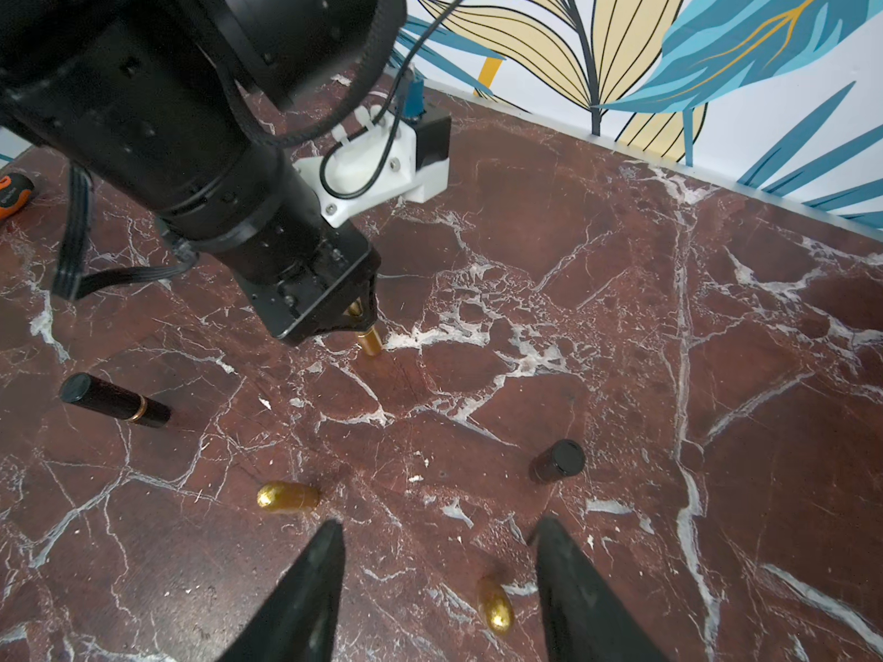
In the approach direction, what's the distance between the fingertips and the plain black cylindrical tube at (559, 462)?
Looking down the gripper's axis, the fingertips are behind the plain black cylindrical tube at (559, 462) by 4.0 inches.
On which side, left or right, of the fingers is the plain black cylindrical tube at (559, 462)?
The plain black cylindrical tube at (559, 462) lies to the gripper's right.
